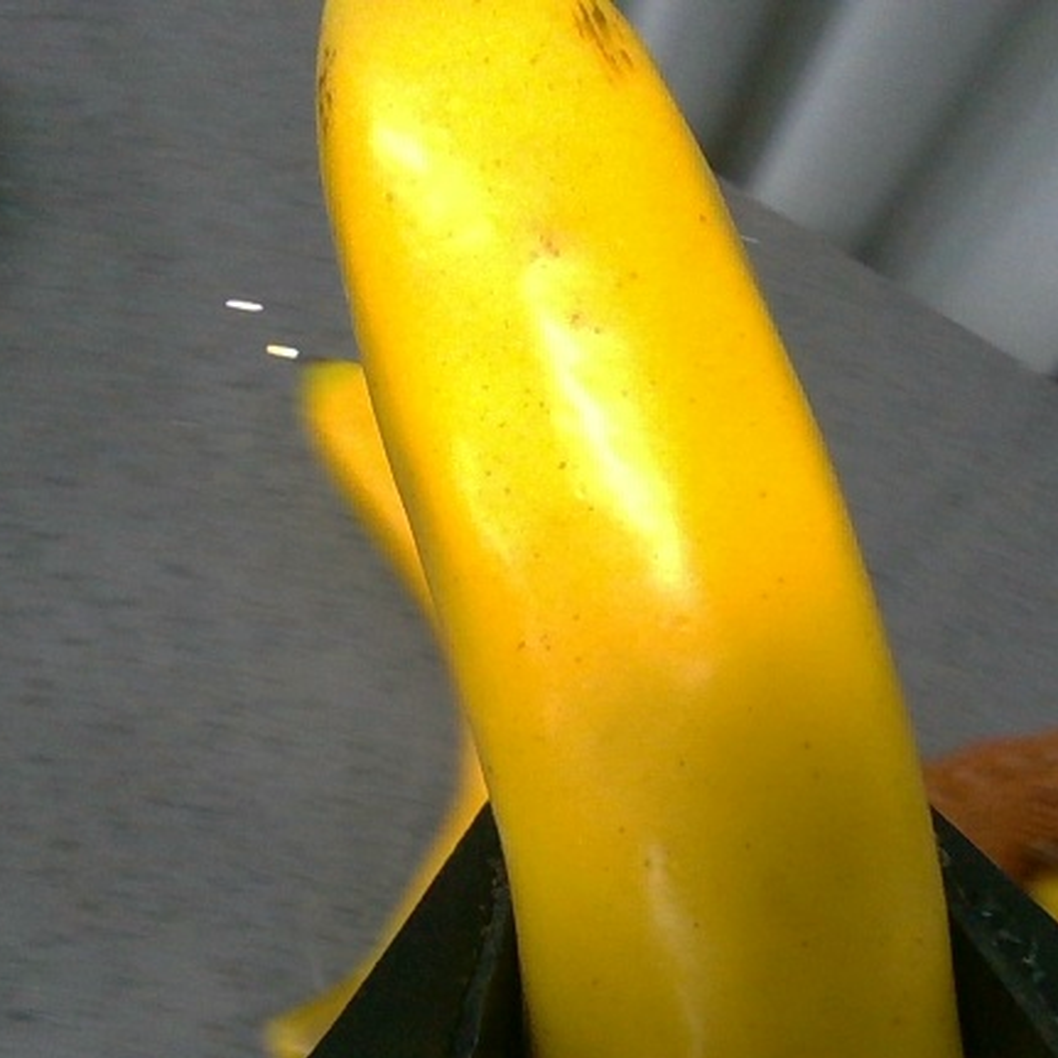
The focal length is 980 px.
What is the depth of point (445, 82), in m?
0.08
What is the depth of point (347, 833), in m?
0.24
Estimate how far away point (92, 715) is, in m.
0.24
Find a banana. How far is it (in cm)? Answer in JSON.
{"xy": [651, 595], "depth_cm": 6.9}
